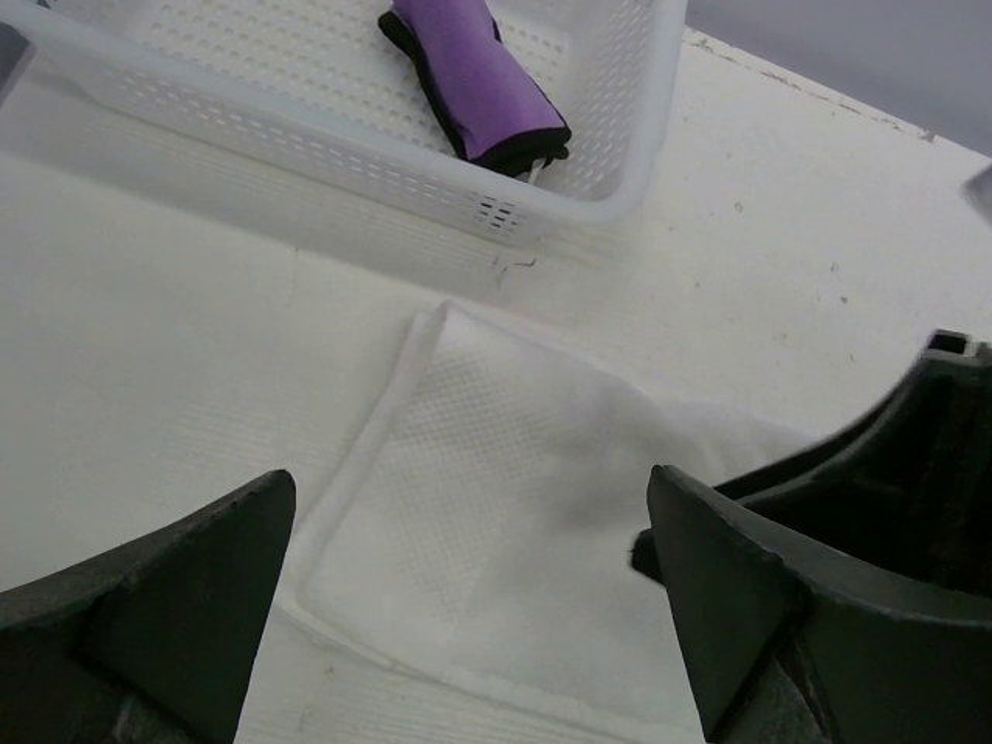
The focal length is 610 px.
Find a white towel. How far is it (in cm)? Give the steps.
Pixel: (459, 554)
Edges: (474, 692), (596, 367)
Apparent span = √((596 − 474)² + (692 − 367)²) = 347 px
Actual span ≈ 19.0 cm
Distance from the camera = focal length × actual span / apparent span = 610 × 19.0 / 347 = 33.4 cm
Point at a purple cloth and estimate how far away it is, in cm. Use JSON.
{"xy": [493, 101], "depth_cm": 36.1}
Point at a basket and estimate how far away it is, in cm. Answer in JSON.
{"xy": [295, 84], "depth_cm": 38.4}
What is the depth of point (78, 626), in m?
0.070
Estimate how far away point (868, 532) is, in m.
0.163
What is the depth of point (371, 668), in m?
0.306
